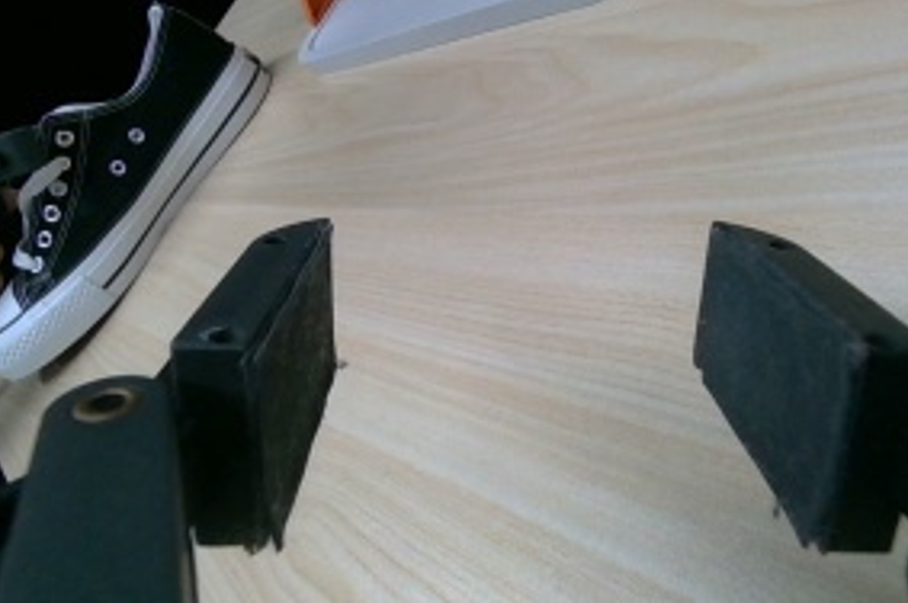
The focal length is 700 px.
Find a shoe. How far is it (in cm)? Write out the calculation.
Location: (139, 145)
Opposite edges: (48, 161), (158, 239)
Size in the image = √((158 − 48)² + (239 − 161)²) = 135 px
Physical size ≈ 7.6 cm
Depth = focal length × physical size ÷ size in the image = 700 × 7.6 ÷ 135 = 39.4 cm
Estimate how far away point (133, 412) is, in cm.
6.4
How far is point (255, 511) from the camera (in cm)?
7.3
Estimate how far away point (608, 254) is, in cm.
18.1
